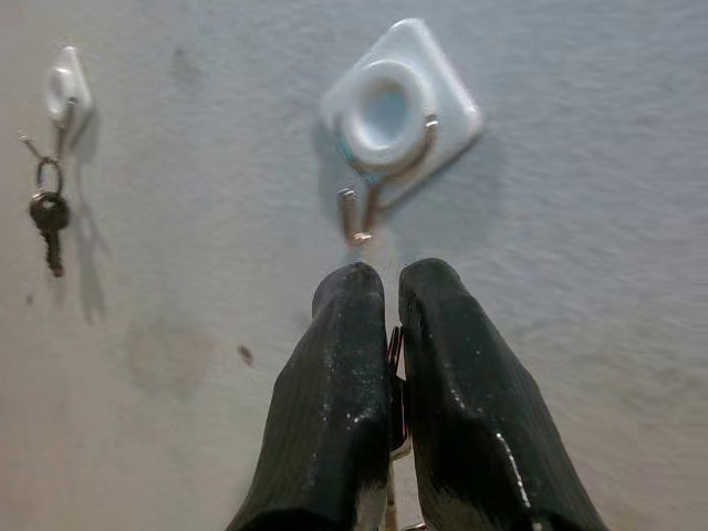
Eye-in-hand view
**Please identify which of point (270, 39) and point (606, 364) is nearest the camera.**
point (606, 364)

**Please identify which of point (249, 114) and point (694, 157) is nearest the camera.**
point (694, 157)

**Judging from the image, how far is point (249, 114) from point (616, 48), in inches? No need to be exact. Digits only.**
5

